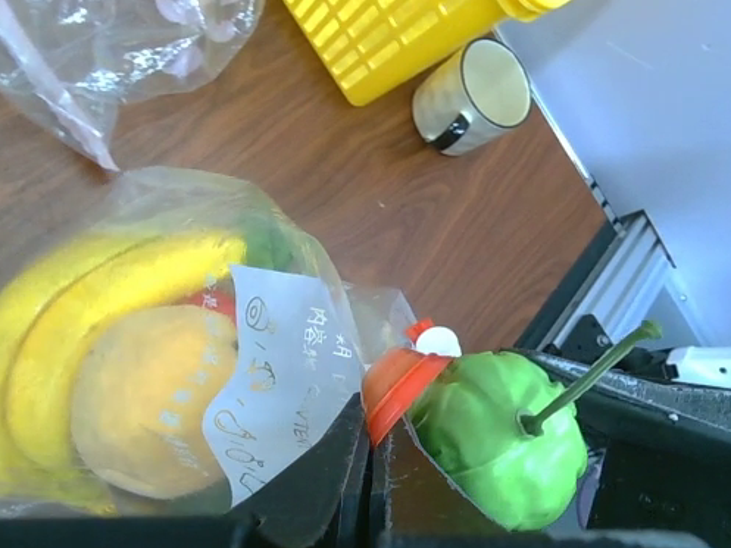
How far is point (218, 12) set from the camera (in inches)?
18.27

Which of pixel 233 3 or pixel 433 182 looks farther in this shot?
pixel 433 182

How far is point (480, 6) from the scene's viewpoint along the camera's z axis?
1.219ft

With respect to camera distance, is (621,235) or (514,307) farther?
(621,235)

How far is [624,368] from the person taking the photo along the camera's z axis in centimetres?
50.3

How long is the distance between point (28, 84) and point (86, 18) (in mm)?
63

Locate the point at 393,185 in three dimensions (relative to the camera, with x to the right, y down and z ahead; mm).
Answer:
(28, -84, 557)

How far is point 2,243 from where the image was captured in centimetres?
38.9

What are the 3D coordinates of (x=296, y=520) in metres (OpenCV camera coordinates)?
(-0.008, 0.030, 0.070)

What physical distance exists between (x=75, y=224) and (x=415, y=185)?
301mm

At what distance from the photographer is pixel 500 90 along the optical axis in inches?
21.43

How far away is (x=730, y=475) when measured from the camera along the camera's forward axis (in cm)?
16.2

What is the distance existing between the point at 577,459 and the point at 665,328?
70.5cm

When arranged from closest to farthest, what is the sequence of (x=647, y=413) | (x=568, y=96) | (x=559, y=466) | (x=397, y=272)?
(x=559, y=466), (x=647, y=413), (x=397, y=272), (x=568, y=96)

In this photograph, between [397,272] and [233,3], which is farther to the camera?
[397,272]

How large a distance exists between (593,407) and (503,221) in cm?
48.8

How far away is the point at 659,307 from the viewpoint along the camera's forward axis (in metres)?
0.733

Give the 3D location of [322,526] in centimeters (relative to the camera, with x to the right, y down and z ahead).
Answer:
(-0.5, 2.9, 6.5)

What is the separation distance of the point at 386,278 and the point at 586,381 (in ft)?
1.363

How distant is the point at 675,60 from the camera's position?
60.9 centimetres

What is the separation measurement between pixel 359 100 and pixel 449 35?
135mm

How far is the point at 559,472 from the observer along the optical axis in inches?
4.73

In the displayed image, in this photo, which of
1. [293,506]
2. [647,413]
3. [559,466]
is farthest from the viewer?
[647,413]
